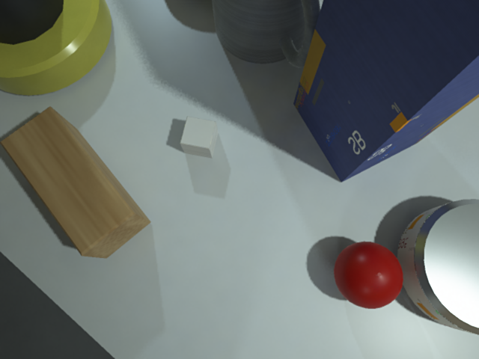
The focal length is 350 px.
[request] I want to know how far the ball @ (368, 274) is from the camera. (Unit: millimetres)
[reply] 211 mm
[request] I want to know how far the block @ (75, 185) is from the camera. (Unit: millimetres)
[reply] 227 mm
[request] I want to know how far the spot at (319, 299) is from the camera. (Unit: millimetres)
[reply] 248 mm
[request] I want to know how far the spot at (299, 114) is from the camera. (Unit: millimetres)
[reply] 284 mm
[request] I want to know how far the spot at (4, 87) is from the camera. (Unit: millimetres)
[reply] 278 mm
